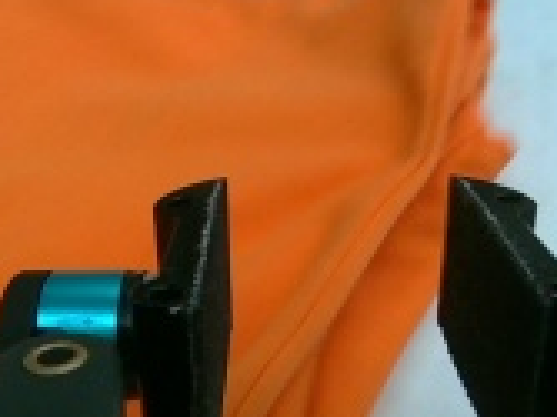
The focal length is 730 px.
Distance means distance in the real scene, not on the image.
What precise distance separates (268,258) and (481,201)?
89mm

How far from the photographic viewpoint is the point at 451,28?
0.22m

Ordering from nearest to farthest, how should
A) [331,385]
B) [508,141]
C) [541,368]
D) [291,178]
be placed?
[541,368]
[331,385]
[291,178]
[508,141]

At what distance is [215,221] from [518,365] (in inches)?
1.75

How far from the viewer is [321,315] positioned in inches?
6.48

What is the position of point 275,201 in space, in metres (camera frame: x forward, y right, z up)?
(0.196, -0.001, 0.001)

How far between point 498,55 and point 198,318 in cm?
21.4

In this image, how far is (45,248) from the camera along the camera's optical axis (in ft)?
0.62

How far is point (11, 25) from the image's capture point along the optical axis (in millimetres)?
248

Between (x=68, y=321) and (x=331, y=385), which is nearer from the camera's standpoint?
(x=68, y=321)

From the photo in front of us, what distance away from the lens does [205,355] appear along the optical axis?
83 mm

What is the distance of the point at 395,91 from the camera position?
21.7cm

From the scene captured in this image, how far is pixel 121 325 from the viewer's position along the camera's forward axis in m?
0.08

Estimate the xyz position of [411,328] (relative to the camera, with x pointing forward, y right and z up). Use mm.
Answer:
(178, 33, -30)

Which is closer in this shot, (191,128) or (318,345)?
(318,345)

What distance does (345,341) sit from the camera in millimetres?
173

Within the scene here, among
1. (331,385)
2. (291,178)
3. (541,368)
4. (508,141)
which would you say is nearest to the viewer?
(541,368)

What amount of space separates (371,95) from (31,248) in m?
0.11

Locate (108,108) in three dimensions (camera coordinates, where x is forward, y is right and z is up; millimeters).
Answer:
(226, -52, 30)

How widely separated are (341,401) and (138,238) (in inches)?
2.70

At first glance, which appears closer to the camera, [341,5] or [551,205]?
[551,205]

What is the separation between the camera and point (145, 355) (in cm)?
8.2

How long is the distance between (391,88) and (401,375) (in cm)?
8.9
